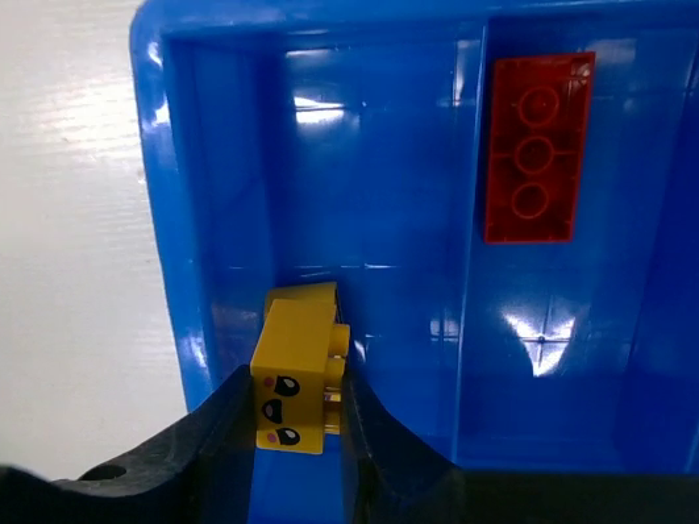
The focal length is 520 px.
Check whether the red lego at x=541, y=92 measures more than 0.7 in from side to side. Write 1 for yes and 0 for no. 1
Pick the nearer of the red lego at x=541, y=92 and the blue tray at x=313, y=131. The red lego is in front.
